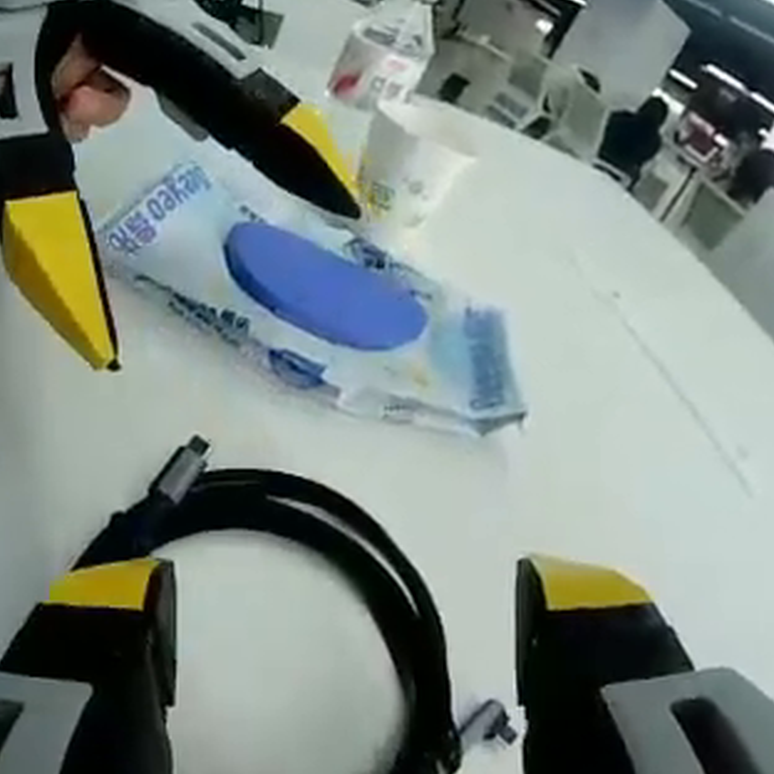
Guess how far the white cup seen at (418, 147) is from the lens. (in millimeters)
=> Looks like 287 millimeters.
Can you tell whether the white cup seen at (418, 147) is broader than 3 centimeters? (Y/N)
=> Y
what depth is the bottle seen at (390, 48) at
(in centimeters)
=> About 32 centimeters.
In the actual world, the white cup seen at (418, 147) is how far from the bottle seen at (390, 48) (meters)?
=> Close to 0.09 meters.
